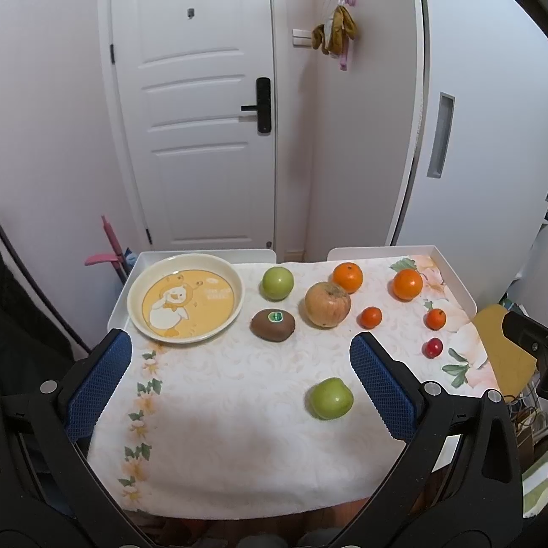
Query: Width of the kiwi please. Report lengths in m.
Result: 0.064 m.
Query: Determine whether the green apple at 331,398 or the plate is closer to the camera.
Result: The green apple.
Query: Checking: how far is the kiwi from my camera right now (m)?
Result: 0.358 m.
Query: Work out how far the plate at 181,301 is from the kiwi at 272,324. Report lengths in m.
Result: 0.168 m.
